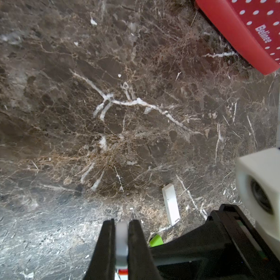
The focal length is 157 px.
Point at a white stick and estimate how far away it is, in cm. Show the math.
Pixel: (171, 204)
Edges: (167, 184), (175, 224)
Span in the image = sqrt((175 - 167)**2 + (224 - 184)**2) = 41 px
Real span ~ 5.9 cm
Distance from the camera = focal length * real span / span in the image = 157 * 5.9 / 41 = 22.6 cm
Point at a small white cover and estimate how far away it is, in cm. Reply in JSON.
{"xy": [121, 239], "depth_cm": 8.0}
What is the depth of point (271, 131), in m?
0.419
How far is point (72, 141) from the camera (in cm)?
16.2
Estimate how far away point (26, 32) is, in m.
0.139
